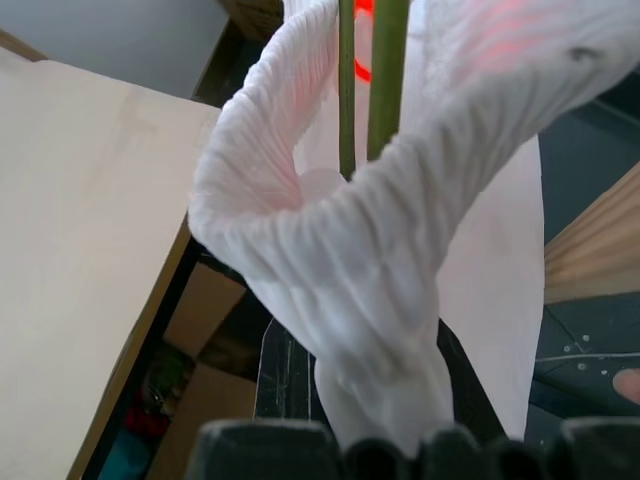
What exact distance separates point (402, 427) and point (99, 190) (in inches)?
17.79

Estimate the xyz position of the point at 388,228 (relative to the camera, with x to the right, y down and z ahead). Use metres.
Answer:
(0.015, -0.002, 0.081)

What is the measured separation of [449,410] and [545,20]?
8.8 cm

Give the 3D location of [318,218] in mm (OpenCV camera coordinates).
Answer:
(1, -4, 80)

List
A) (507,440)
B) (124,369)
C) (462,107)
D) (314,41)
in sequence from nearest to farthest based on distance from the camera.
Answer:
(507,440) < (462,107) < (314,41) < (124,369)

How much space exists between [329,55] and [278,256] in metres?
0.07

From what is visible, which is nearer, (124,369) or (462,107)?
(462,107)

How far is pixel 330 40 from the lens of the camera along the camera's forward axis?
0.387ft

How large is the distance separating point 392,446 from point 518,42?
88mm

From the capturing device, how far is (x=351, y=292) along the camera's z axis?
0.273 feet

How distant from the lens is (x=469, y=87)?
0.08 meters

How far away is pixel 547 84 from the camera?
0.08 m

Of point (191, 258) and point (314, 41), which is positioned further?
point (191, 258)

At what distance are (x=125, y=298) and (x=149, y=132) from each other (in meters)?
0.19

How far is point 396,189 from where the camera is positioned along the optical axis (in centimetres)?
8.1

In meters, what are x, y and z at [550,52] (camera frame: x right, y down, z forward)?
(0.050, -0.040, 0.083)

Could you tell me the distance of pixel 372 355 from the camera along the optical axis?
3.37 inches

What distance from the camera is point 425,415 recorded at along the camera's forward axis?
8.4cm

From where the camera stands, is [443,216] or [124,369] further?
[124,369]

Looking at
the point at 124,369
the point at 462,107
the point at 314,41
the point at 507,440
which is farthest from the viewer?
the point at 124,369

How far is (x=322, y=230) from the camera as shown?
80 mm

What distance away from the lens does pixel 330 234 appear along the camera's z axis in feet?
0.26
